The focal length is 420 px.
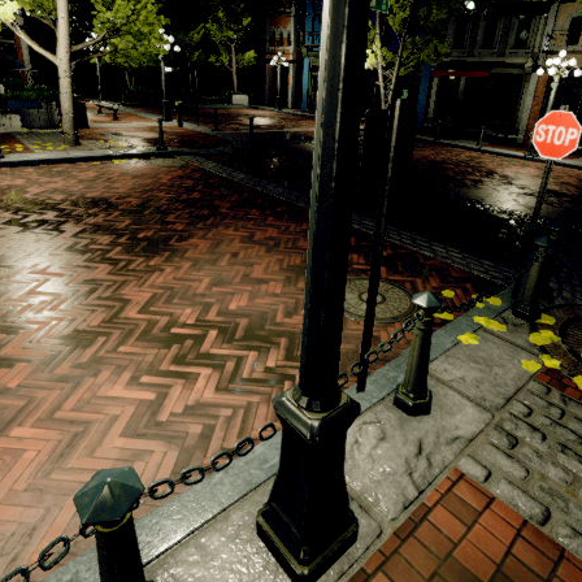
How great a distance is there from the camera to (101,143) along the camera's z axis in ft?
39.5

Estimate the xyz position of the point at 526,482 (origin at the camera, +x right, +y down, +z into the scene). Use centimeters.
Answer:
(141, 112, 252)

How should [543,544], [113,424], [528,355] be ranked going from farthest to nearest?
[528,355] > [113,424] > [543,544]

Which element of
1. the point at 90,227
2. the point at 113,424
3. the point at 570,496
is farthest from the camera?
the point at 90,227

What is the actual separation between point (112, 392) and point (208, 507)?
1.37m

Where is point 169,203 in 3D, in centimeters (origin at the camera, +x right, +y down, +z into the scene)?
(-219, -165, 767)

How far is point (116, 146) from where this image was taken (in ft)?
39.3

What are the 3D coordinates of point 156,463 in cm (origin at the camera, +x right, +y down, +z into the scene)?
(-82, 104, 281)

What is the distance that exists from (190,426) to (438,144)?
1717cm

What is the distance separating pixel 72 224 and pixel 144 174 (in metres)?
3.45

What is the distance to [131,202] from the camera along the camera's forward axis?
765 centimetres

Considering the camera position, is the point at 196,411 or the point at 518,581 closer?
the point at 518,581

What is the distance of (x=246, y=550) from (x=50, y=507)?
116 cm

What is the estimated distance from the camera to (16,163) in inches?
377

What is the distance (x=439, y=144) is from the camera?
1686 centimetres

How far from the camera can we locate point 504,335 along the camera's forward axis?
3869mm

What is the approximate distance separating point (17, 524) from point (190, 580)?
1062 millimetres

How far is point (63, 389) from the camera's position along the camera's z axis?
11.1ft

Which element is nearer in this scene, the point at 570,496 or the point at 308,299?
the point at 308,299

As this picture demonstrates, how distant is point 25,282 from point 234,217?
3201 mm

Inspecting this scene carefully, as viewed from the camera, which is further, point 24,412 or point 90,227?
point 90,227

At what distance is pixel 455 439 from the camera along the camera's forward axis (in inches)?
110

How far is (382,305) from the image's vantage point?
4.57 meters
